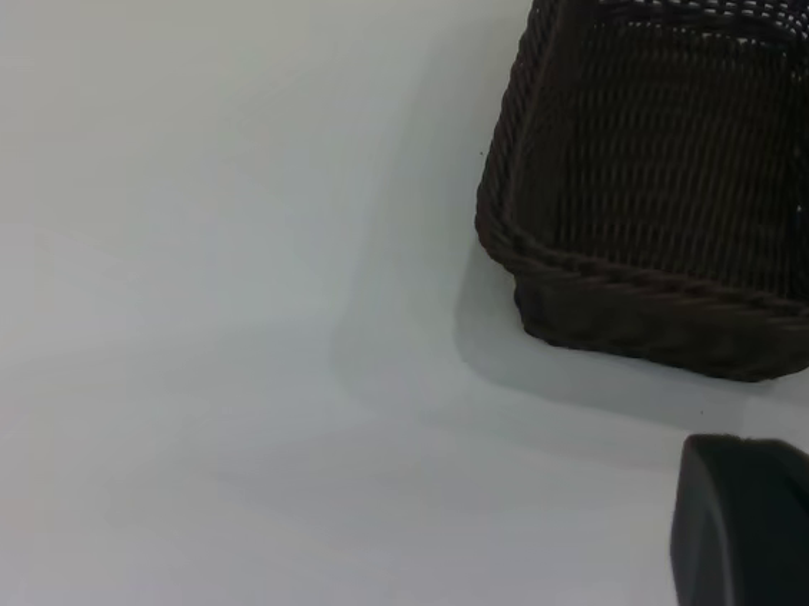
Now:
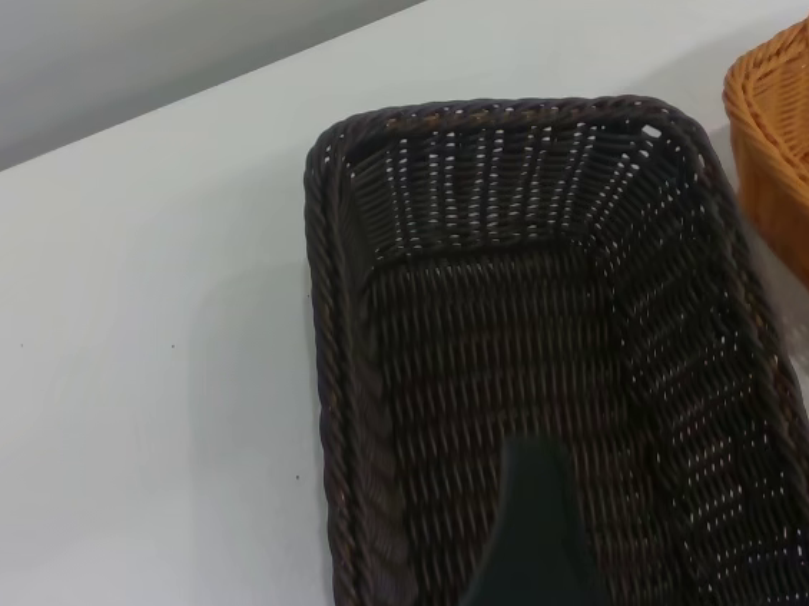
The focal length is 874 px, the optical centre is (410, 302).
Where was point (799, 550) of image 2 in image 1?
out of view
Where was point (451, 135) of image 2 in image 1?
out of view
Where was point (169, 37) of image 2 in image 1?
out of view
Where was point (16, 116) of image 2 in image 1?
out of view
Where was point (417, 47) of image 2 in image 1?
out of view
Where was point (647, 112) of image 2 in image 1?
out of view
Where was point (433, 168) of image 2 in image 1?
out of view
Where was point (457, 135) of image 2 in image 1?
out of view
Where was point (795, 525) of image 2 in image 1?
out of view
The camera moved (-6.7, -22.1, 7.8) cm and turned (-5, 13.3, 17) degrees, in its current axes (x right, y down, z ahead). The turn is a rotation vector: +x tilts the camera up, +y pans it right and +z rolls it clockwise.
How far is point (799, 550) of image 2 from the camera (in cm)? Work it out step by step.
Match in image 1: out of view, so can't triangulate
Depth ~ 36.5 cm
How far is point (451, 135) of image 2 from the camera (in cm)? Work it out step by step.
Match in image 1: out of view, so can't triangulate
Depth ~ 44.6 cm
